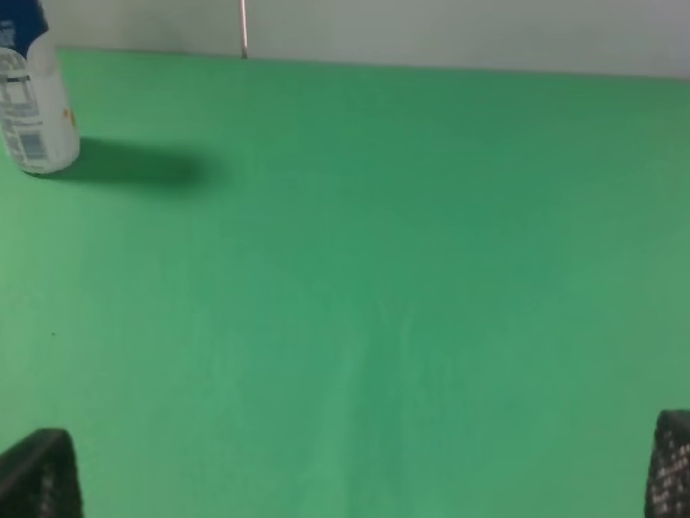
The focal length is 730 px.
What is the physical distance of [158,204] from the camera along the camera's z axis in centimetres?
52.2

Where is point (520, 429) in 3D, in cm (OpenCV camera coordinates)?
(9.6, 9.3, 40.4)

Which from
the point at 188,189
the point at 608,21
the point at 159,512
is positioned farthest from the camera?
the point at 608,21

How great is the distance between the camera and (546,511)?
371mm

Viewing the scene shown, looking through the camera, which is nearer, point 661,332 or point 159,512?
point 159,512

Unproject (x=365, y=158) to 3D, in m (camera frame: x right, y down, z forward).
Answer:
(0.016, -0.079, 0.576)

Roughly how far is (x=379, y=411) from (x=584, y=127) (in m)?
0.343

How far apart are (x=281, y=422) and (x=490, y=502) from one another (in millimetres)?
116

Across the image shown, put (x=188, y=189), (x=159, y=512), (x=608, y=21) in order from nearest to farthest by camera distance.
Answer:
(x=159, y=512)
(x=188, y=189)
(x=608, y=21)

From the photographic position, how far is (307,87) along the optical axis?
25.44 inches

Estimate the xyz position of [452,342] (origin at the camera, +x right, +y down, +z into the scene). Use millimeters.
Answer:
(65, 51, 446)

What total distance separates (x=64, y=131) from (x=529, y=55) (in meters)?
0.409

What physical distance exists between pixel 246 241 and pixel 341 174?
0.339 feet

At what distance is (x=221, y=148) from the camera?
574 mm

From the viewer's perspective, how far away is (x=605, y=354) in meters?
0.447

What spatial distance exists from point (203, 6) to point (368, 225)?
0.267m

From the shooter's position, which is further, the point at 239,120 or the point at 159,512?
the point at 239,120

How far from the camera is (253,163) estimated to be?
56.4cm

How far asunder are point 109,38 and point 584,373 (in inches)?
19.39

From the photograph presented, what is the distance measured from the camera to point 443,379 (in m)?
0.426

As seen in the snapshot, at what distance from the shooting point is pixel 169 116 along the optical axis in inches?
23.66

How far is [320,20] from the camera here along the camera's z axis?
0.650 metres

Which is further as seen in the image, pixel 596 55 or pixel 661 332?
pixel 596 55
